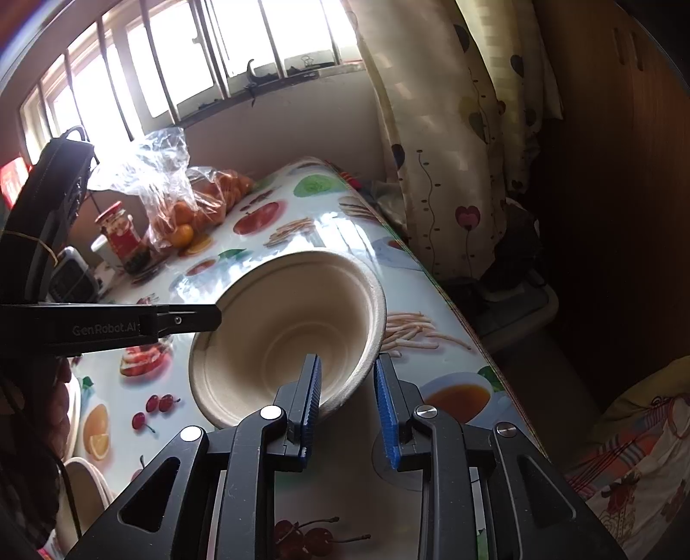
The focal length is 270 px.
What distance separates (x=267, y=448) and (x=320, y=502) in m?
0.087

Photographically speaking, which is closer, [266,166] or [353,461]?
[353,461]

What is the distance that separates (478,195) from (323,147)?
0.399 m

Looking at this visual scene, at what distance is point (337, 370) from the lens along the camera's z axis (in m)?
0.168

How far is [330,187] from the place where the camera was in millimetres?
385

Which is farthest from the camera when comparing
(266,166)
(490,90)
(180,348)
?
(266,166)

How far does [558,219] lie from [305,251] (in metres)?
0.738

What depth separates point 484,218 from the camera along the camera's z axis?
1.212 ft

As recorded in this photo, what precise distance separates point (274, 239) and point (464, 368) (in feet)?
0.867

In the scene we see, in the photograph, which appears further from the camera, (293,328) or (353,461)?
(293,328)

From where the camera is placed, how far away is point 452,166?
0.350m

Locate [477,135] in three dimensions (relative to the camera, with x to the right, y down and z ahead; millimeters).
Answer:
(195, -232, 303)

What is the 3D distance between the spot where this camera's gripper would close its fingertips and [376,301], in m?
0.036

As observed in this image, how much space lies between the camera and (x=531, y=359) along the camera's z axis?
65.2 centimetres

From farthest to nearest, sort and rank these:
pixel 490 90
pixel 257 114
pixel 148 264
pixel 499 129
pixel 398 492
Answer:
pixel 257 114 → pixel 148 264 → pixel 499 129 → pixel 490 90 → pixel 398 492

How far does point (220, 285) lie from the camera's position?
0.285m

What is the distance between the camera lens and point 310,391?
93 millimetres

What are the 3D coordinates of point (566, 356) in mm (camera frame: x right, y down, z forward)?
(707, 201, 609)

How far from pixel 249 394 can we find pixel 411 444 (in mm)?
125

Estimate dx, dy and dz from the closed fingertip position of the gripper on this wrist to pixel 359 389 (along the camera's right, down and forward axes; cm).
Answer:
(0.8, 2.5, 3.1)

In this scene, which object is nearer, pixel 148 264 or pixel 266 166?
pixel 148 264

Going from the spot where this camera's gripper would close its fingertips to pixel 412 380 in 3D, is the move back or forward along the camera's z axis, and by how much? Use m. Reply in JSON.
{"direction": "forward", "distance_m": 0.025}

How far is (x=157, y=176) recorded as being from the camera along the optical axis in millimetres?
378

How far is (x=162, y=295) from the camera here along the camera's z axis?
0.307 m

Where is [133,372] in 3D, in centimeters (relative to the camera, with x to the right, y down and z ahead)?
(-23.4, 8.9, 21.6)

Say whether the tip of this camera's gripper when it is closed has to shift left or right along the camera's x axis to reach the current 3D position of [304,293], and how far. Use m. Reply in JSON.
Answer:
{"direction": "left", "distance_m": 0.030}

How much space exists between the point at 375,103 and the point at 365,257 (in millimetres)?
520
